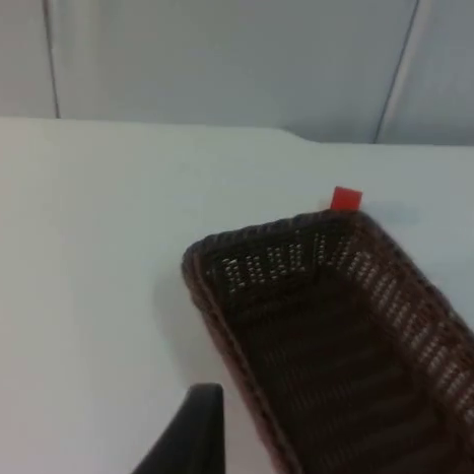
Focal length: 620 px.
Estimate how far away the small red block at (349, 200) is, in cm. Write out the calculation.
Physical span ≈ 2.8 cm
Opposite edges: (333, 197), (360, 202)
Span in pixels = √((360 − 333)² + (202 − 197)²) = 27 px
Distance from the camera = focal length × physical span ÷ span in pixels = 620 × 2.8 ÷ 27 = 64.3 cm
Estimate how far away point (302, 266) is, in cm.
58.0
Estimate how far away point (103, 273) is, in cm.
57.3
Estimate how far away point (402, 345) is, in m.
0.533
